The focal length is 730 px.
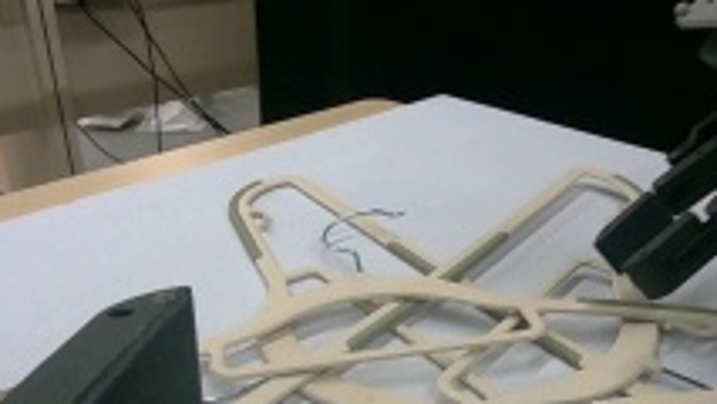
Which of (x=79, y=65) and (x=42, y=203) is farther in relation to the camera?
(x=79, y=65)

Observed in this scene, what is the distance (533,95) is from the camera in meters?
1.228

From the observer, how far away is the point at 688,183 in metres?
0.357

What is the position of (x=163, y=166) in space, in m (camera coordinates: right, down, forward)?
(-0.160, -0.028, 0.627)

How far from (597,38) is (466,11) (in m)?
0.291

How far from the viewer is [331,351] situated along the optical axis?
1.133ft

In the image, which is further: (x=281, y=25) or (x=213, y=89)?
(x=213, y=89)

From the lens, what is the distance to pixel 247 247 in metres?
0.446

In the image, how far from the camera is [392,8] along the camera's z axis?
4.861ft

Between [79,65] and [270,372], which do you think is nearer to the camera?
[270,372]

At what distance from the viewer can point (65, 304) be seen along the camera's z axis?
0.395 metres

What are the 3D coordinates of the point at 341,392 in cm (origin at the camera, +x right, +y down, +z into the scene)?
(-0.7, 8.4, 31.8)

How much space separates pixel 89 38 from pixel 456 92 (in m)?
0.855

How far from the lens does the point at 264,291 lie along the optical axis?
1.328 ft

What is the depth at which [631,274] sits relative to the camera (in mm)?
335

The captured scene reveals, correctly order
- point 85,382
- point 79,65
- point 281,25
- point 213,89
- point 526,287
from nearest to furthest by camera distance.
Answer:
point 85,382
point 526,287
point 281,25
point 79,65
point 213,89

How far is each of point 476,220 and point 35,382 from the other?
1.390 ft

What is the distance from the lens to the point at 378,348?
35.5cm

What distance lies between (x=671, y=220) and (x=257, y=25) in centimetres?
127.6

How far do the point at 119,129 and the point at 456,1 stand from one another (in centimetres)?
137.0

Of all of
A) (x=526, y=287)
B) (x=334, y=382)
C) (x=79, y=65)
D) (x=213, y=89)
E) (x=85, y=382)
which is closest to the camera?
(x=85, y=382)

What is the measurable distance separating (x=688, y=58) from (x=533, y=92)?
28.6cm

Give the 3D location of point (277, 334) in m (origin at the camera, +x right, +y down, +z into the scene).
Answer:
(-0.040, 0.066, 0.363)
